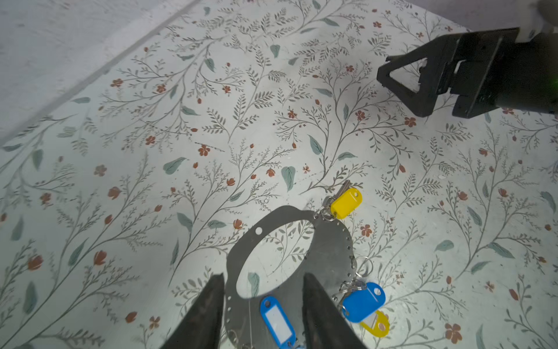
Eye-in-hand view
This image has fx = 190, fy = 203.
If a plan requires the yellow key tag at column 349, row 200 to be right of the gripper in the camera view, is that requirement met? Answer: yes
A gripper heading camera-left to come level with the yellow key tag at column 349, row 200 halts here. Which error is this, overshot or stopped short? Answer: overshot
